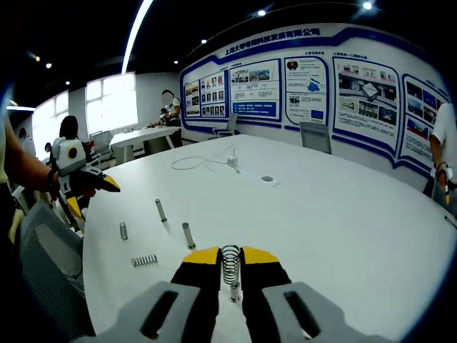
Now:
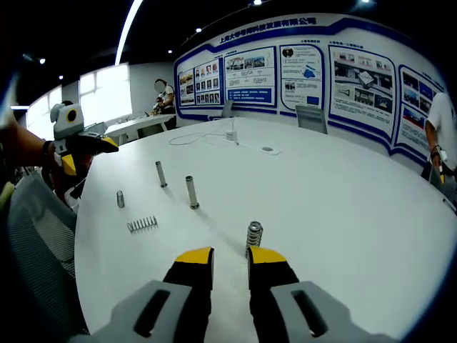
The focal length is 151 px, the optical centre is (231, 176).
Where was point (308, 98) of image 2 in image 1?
[313, 112]
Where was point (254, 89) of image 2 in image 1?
[259, 103]
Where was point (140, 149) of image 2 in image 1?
[143, 171]
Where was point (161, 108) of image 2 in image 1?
[166, 120]
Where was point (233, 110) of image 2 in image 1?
[238, 123]
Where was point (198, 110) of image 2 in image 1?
[204, 122]
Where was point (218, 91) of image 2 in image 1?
[224, 103]
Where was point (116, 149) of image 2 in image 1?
[117, 189]
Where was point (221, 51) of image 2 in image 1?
[226, 63]
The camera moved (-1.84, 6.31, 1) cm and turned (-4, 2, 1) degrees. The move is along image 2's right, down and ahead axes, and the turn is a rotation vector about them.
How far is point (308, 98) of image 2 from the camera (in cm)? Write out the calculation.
Match in image 1: (313, 112)
Lens distortion: too large to triangulate
Depth ≈ 168.1 cm
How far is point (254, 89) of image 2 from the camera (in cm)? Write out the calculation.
Match in image 1: (259, 103)
Lens distortion: too large to triangulate
Depth ≈ 225.2 cm
